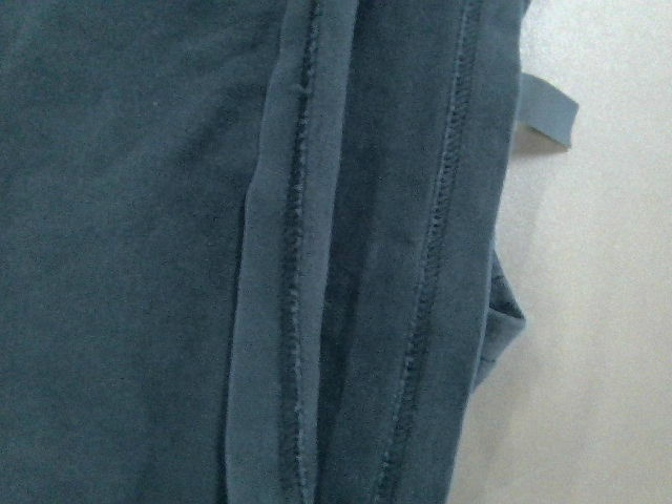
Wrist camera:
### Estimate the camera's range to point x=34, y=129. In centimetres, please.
14.2 centimetres.

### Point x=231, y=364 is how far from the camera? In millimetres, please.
142 millimetres.

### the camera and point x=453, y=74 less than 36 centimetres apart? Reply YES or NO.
YES.

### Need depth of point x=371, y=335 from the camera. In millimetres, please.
147 millimetres.

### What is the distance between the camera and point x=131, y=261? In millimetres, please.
140 millimetres.

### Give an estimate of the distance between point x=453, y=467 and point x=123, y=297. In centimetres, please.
10.8 centimetres.

